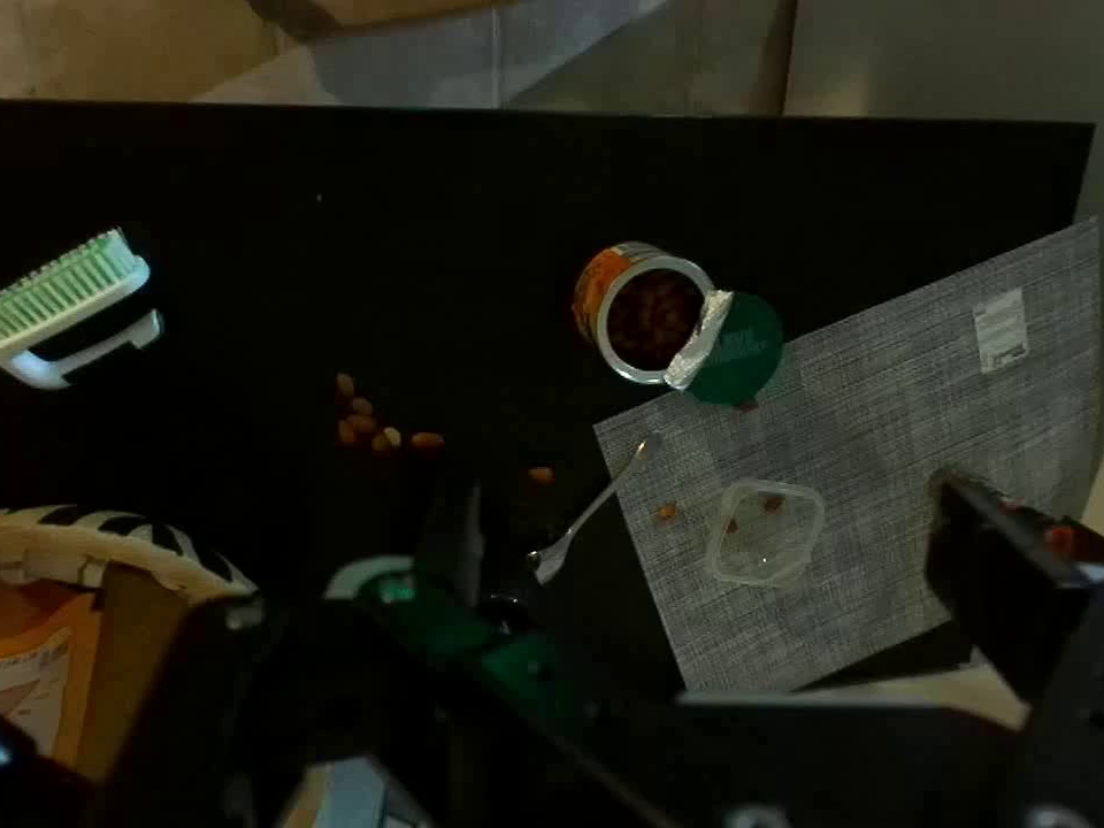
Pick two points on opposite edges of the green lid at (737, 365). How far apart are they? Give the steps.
Actual span: about 8.0 cm
Opposite edges: (719, 403), (768, 305)
Span in pixels = sqrt((768 - 719)^2 + (403 - 305)^2) = 110 px
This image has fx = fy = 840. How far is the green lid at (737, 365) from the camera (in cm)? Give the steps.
Distance from the camera = focal length * actual span / span in pixels = 840 * 8.0 / 110 = 61.1 cm
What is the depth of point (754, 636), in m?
0.746
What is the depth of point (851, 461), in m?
0.705
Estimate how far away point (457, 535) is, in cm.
13.2
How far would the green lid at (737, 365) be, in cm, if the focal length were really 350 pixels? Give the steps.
Distance from the camera = focal length * actual span / span in pixels = 350 * 8.0 / 110 = 25.5 cm
